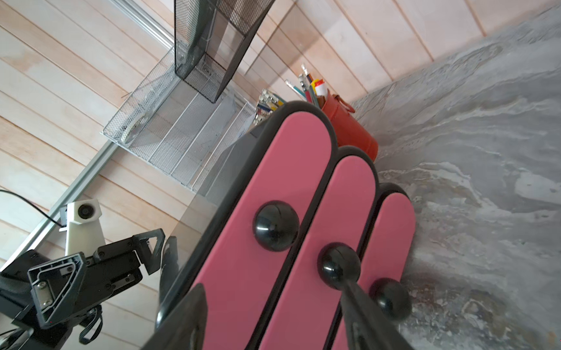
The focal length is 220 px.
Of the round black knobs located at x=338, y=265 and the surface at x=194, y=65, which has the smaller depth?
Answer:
round black knobs located at x=338, y=265
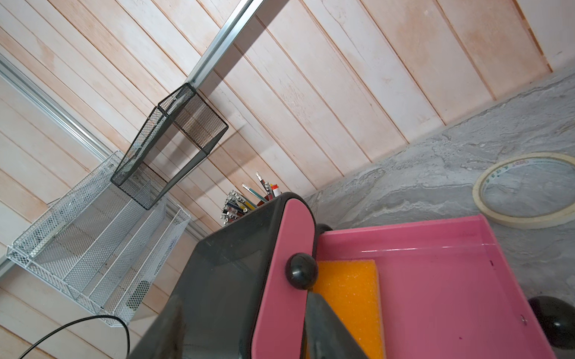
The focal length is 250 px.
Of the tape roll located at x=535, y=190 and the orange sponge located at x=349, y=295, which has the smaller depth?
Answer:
orange sponge
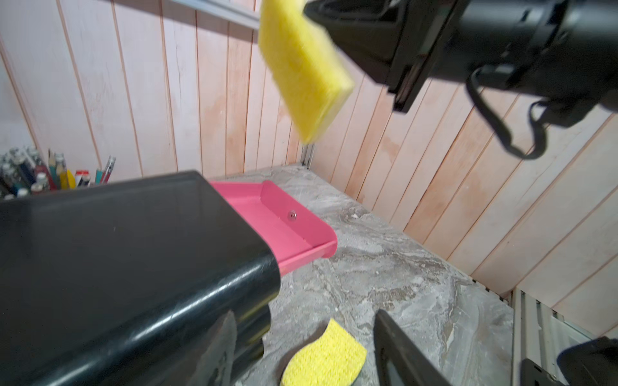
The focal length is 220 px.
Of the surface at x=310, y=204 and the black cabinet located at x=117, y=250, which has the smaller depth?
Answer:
black cabinet located at x=117, y=250
